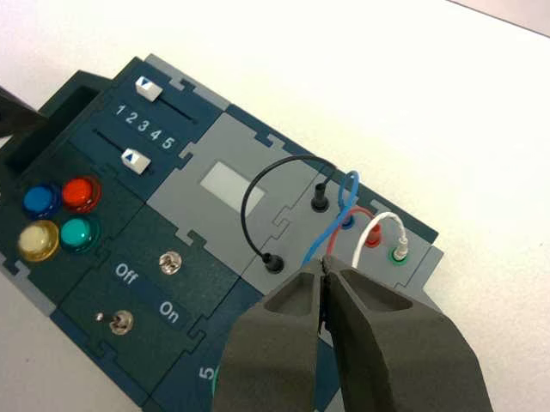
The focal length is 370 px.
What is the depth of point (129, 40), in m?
0.45
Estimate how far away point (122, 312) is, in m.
0.26
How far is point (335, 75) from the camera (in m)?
0.41
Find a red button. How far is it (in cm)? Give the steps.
Pixel: (82, 189)
Edge pixels: (81, 177), (81, 212)
Span in pixels = 212 - 177 = 35 px
Real span: about 2.8 cm
Depth = focal length * real span / span in pixels = 370 * 2.8 / 35 = 29.6 cm
